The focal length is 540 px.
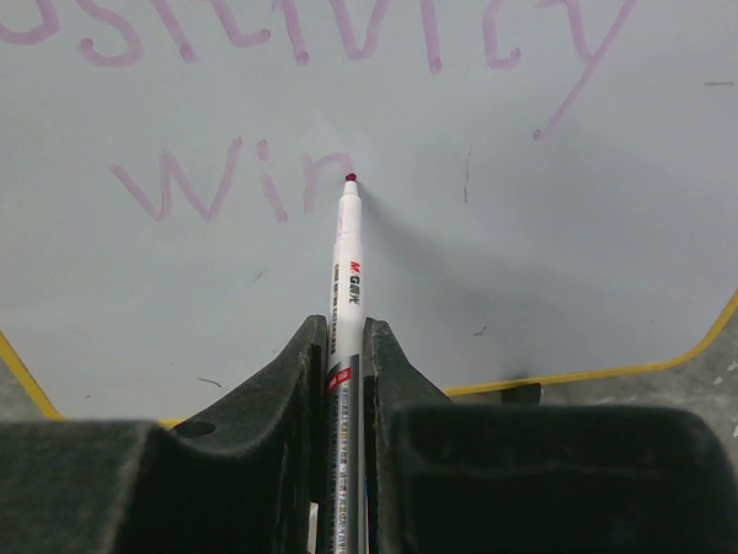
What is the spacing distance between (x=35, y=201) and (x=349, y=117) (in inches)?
4.28

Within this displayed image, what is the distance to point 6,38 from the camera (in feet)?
0.463

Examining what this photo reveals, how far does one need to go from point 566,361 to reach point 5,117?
10.25 inches

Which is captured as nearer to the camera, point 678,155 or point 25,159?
point 25,159

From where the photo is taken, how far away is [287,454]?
9.1cm

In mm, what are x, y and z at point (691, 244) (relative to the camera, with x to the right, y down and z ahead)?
(137, -14, 224)

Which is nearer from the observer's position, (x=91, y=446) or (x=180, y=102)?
(x=91, y=446)

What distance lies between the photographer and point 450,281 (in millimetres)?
226

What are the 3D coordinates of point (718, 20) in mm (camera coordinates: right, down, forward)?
(105, -77, 157)

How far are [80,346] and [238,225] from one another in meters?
0.096

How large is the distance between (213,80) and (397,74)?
0.055 meters

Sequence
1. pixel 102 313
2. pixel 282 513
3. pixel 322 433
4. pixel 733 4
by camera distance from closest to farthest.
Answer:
pixel 282 513
pixel 322 433
pixel 733 4
pixel 102 313

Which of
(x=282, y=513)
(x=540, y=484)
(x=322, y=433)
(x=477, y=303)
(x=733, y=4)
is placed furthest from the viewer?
(x=477, y=303)

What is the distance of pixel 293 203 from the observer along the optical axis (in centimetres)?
19.0

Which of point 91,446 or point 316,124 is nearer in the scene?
point 91,446

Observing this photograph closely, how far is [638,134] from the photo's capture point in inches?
7.24

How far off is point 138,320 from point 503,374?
0.590ft

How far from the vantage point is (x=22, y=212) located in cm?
17.9

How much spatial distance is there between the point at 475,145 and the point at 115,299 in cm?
15.1

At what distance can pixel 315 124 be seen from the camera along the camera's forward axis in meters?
0.169

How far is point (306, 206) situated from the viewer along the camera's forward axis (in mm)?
191

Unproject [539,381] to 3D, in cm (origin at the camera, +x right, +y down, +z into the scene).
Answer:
(9.2, 5.6, 29.0)

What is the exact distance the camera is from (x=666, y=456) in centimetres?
3.4
